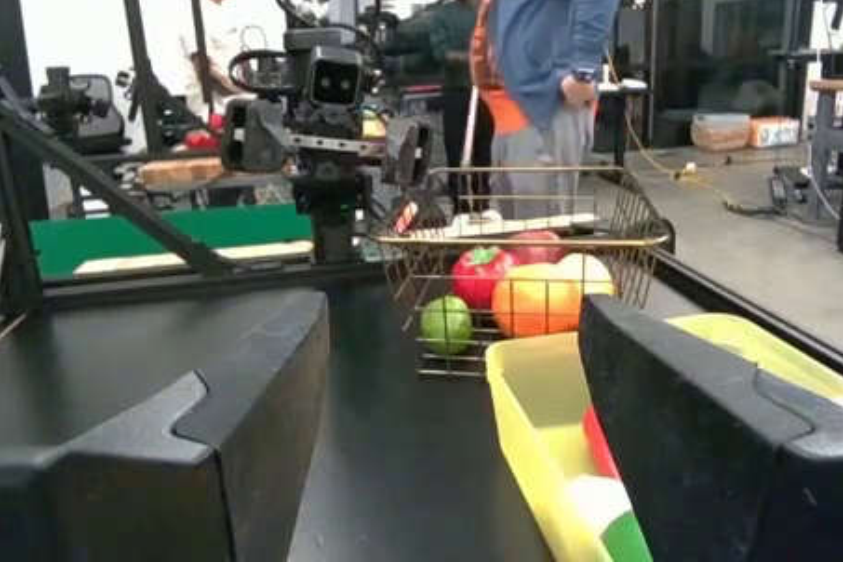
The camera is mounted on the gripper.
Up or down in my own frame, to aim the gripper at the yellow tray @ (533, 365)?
Go down.
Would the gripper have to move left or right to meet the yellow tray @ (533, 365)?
For the yellow tray @ (533, 365), it's right.
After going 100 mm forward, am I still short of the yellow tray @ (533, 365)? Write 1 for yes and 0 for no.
1
